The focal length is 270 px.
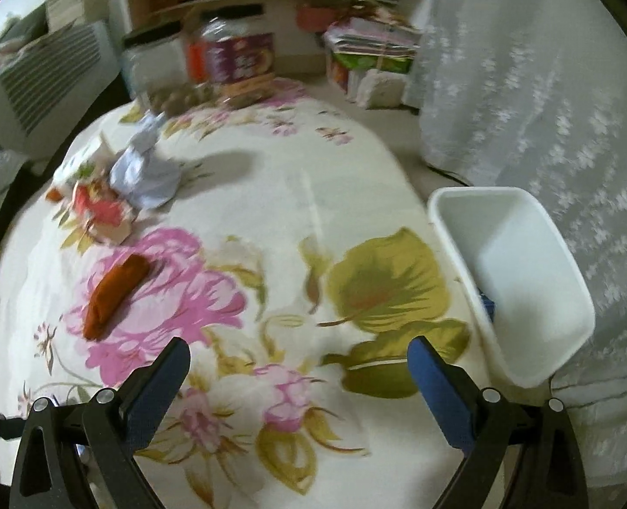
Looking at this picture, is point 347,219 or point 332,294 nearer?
point 332,294

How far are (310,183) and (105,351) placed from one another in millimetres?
243

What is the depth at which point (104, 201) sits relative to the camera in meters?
0.192

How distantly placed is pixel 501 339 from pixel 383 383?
0.360 meters

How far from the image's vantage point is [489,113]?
1.536 ft

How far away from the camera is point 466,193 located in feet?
0.892

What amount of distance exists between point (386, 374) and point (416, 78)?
984mm

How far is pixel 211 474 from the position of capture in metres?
0.119

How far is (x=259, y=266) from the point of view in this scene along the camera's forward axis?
207 millimetres

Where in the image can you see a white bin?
(513, 278)

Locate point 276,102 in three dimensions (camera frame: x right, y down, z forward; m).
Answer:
(-0.054, -0.231, 0.358)

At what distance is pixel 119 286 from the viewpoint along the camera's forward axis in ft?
0.572

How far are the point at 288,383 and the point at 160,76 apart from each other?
1.407 ft

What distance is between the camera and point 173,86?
0.332 m

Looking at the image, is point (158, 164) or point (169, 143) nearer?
point (158, 164)

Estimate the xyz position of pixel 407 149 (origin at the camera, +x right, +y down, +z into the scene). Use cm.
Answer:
(29.2, -32.5, 74.7)

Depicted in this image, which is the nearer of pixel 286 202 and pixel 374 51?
pixel 286 202

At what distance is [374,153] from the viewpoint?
0.977 ft
